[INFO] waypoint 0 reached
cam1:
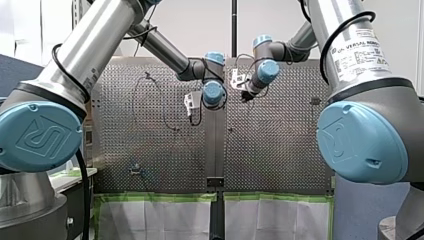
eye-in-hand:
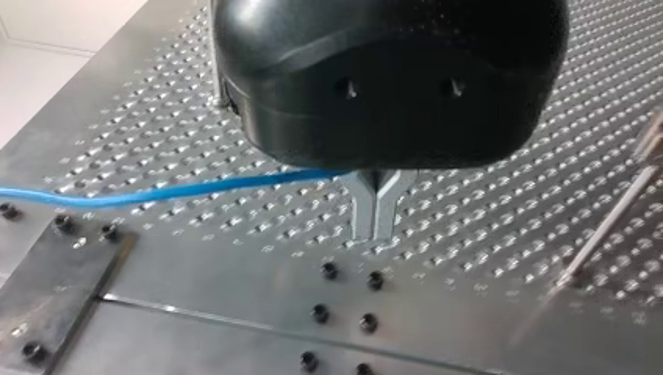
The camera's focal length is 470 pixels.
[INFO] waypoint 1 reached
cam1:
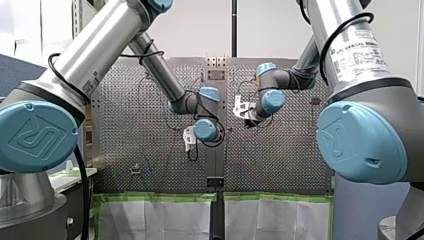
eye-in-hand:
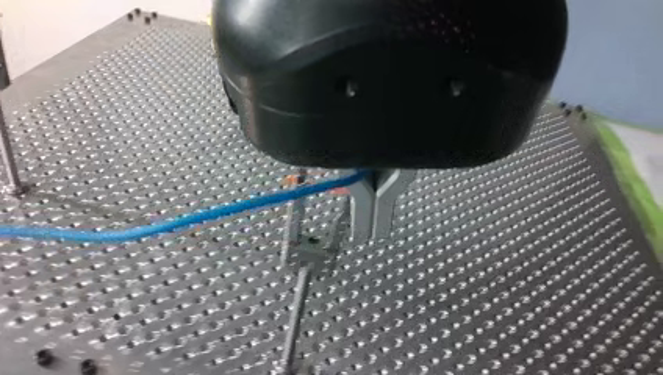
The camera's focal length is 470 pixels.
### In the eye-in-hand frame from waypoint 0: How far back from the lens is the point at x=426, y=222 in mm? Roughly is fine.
approximately 340mm

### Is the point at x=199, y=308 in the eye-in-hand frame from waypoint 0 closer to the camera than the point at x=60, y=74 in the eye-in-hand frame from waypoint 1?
yes

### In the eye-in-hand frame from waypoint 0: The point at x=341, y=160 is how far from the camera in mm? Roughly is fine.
approximately 102mm

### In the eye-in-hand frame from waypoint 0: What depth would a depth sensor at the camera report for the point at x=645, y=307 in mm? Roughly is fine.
approximately 306mm

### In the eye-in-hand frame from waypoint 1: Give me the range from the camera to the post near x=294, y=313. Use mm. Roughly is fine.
approximately 309mm

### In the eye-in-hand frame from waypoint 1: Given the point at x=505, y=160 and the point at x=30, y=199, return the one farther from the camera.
the point at x=505, y=160

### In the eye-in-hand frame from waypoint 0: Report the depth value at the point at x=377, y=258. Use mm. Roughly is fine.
approximately 314mm

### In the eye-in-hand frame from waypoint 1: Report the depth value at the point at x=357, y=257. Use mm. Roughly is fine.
approximately 450mm

